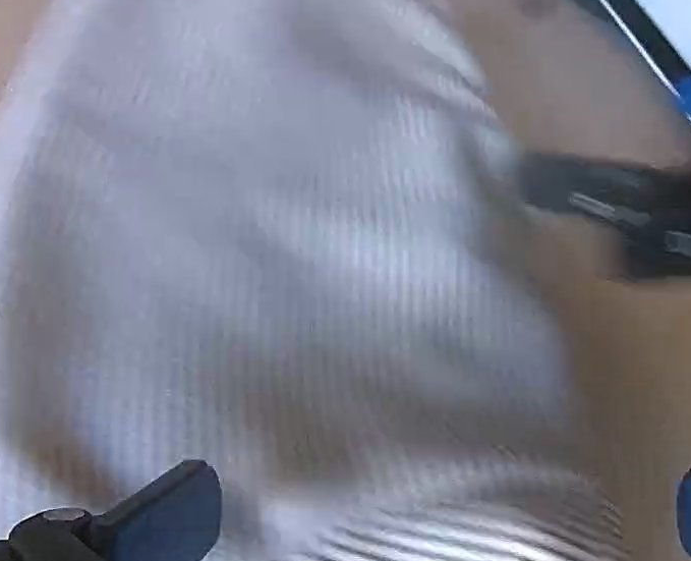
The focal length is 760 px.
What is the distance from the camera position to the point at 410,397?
0.217 meters

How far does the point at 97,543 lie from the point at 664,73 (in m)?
0.489

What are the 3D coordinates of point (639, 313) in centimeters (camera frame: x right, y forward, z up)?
(14.0, 34.5, -1.6)

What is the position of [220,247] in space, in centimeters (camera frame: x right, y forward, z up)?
(-3.7, 22.6, 1.0)

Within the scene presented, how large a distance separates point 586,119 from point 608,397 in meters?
0.203

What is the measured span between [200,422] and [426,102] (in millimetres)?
180

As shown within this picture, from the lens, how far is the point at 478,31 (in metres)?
0.443

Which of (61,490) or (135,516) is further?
(61,490)

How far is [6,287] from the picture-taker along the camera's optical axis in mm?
193

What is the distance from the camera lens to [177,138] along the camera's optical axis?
236mm

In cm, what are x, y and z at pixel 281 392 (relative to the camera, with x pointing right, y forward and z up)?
(-1.8, 20.4, -3.0)

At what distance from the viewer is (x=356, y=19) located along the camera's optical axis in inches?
12.89

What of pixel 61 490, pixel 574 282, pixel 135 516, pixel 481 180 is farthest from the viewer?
pixel 574 282

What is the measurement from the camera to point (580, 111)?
0.438 meters

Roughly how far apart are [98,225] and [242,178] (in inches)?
1.99

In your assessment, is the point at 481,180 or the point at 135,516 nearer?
the point at 135,516

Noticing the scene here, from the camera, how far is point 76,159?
21.9cm

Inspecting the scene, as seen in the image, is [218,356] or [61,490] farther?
[218,356]

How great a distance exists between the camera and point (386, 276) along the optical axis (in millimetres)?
241

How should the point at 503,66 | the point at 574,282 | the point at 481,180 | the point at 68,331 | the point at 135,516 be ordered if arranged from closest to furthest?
1. the point at 135,516
2. the point at 68,331
3. the point at 481,180
4. the point at 574,282
5. the point at 503,66

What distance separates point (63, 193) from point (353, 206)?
9.6 cm

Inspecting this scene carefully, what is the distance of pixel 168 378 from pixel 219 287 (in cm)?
3.4

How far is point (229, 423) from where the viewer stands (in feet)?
0.631
